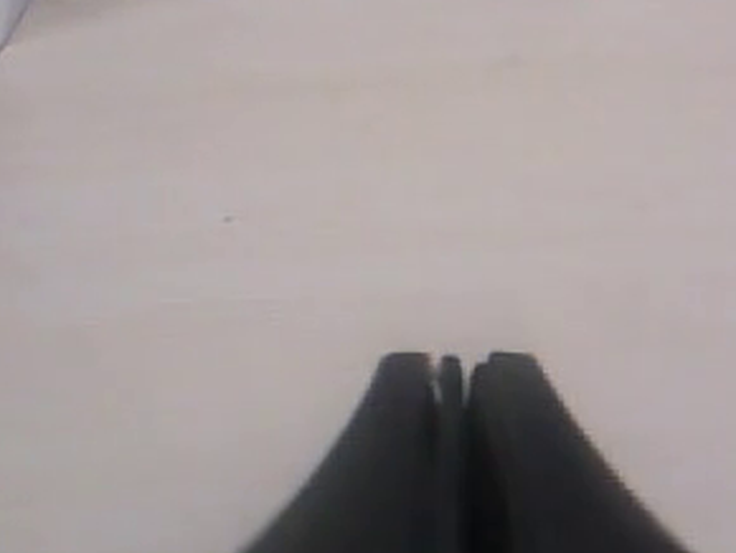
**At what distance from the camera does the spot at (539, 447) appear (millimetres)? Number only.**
97

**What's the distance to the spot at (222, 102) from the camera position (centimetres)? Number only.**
56.5

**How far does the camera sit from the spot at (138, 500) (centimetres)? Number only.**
37.8

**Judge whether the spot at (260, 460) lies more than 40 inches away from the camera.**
no

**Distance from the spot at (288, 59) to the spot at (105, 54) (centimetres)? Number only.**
9.1

